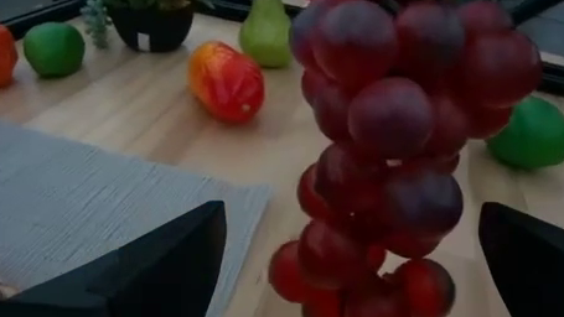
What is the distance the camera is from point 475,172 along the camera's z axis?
0.37m

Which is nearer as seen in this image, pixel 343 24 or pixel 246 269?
pixel 343 24

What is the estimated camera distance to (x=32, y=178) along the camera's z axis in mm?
314

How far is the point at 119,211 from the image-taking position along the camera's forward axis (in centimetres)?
29.5

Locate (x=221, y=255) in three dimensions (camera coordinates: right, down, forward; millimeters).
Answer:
(-15, 25, 106)

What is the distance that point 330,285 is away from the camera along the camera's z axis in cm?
10.6

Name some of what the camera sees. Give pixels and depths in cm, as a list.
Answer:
- grapes (394, 124): 8.8 cm

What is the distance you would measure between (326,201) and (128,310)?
0.06 m

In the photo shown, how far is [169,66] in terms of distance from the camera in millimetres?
481

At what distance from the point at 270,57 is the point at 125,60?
16.8 cm

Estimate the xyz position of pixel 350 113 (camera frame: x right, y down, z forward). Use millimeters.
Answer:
(16, -11, 94)

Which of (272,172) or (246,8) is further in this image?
(246,8)

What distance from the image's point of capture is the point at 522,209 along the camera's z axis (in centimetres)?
33.1

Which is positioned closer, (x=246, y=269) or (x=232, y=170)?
(x=246, y=269)

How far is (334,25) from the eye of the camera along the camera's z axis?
89 millimetres

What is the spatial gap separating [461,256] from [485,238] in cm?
20.7

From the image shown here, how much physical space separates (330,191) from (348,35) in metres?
0.04

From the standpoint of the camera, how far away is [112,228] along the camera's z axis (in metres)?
0.28
